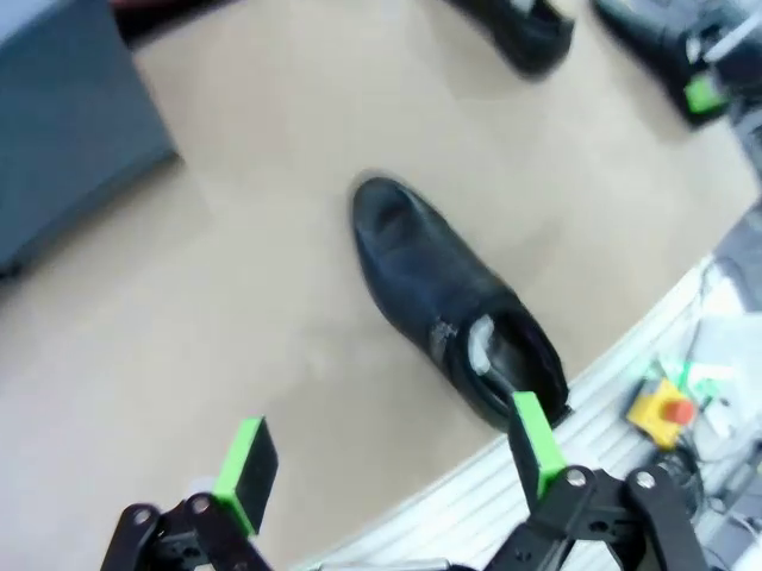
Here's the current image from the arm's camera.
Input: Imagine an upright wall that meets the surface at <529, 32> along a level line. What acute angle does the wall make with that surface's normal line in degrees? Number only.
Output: 71
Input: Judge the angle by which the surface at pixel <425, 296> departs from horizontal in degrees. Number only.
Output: 45
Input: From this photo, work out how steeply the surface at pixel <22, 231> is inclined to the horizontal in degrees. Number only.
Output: 13
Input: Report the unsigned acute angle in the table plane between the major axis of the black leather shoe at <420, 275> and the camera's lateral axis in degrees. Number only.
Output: 54
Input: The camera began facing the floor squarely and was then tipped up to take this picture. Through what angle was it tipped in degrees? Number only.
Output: 12
